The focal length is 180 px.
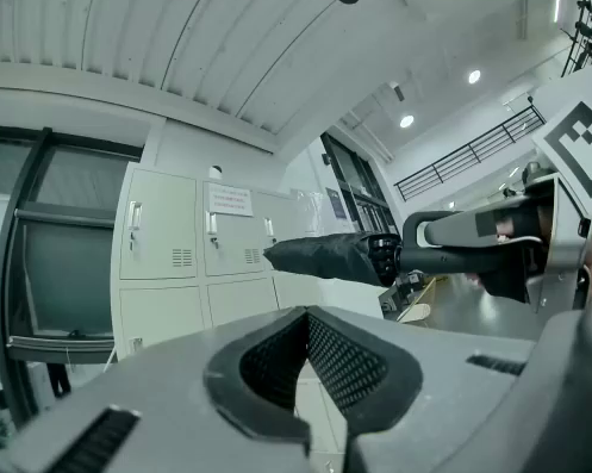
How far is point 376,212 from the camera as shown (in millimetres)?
4149

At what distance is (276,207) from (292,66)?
1243mm

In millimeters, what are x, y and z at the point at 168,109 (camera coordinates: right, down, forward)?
(-1014, -971, 1034)

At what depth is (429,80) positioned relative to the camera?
9.019 feet

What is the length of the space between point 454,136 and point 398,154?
189.1 cm

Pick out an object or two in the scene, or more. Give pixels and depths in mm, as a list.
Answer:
- cream lockers (191,261): 606 mm
- folded black umbrella (325,257): 229 mm

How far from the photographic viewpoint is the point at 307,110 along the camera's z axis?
144.6 centimetres

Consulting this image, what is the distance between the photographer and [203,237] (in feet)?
2.174

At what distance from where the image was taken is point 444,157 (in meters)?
4.102

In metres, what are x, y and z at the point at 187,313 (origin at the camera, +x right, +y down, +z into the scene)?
(-0.363, 0.267, 0.540)

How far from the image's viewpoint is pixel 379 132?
444.2cm

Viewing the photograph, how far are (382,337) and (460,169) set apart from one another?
20.828 feet

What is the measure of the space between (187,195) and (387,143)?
6.158 m

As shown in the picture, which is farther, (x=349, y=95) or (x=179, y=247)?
(x=349, y=95)

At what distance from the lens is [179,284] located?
554 millimetres

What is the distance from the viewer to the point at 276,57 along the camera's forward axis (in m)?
1.015

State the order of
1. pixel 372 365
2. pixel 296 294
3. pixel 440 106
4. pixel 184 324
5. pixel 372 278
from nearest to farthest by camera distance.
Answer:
pixel 372 365, pixel 372 278, pixel 184 324, pixel 296 294, pixel 440 106

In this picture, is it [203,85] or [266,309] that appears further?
[203,85]
